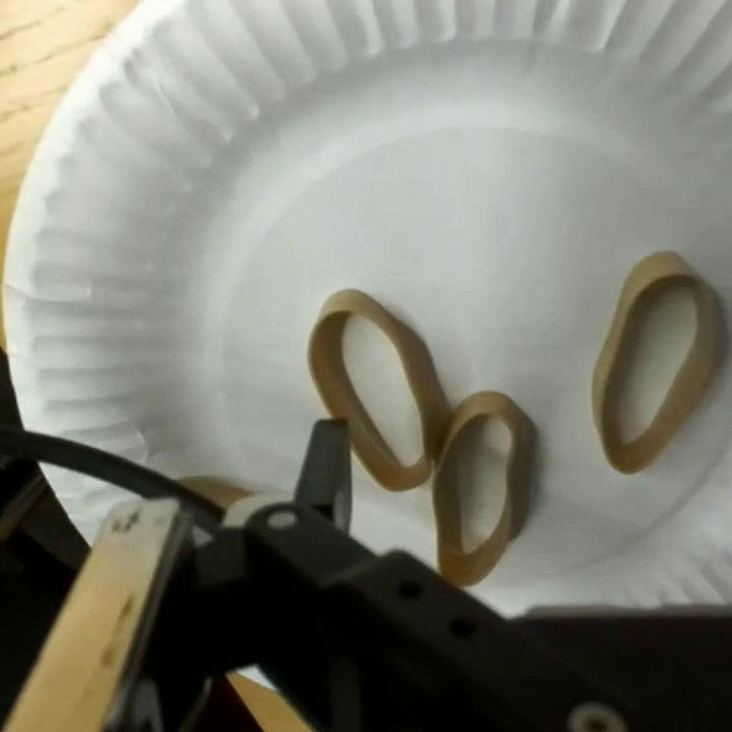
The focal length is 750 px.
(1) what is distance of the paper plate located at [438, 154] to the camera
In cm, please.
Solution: 16.7 centimeters
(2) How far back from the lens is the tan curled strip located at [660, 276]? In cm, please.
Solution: 17.2 centimeters
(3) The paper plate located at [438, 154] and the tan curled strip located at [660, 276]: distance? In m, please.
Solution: 0.058 meters
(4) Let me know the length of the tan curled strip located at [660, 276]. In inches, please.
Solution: 2.2 inches
